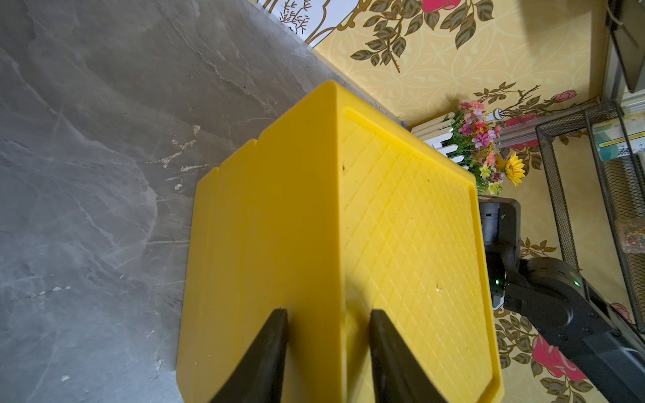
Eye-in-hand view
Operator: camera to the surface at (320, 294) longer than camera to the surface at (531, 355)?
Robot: no
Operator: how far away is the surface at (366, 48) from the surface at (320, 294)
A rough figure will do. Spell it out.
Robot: nineteen inches
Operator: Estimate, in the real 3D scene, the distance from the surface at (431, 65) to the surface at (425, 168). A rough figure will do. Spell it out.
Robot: seventeen inches
